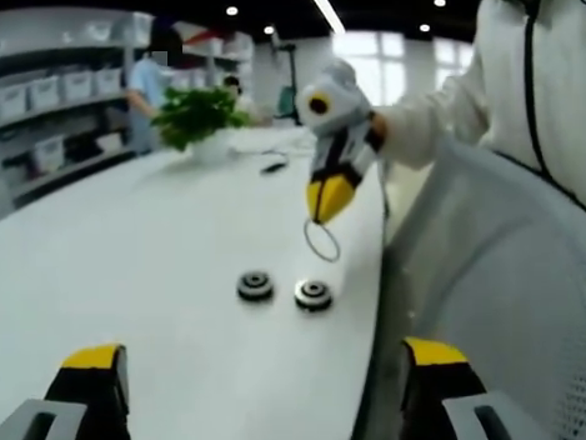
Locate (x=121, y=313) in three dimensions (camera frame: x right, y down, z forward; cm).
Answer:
(-20.1, 11.3, 25.6)

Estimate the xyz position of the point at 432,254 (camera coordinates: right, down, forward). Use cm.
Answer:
(15.7, 3.7, 26.6)

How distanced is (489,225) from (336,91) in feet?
0.68

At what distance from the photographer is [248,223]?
477 mm

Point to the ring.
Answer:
[324,241]

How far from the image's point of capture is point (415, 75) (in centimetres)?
400.0

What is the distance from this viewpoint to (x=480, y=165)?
0.23m

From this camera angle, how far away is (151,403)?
6.36 inches

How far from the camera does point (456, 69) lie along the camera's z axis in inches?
143.92

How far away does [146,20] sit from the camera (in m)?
1.97

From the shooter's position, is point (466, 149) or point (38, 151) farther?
point (38, 151)

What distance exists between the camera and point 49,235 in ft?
1.41

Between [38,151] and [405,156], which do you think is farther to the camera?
[38,151]

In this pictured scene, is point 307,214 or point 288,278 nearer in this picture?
point 288,278

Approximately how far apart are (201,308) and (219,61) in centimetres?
428.1

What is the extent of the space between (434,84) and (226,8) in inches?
152.76

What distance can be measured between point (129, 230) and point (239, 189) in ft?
0.95

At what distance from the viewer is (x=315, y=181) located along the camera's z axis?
0.28m
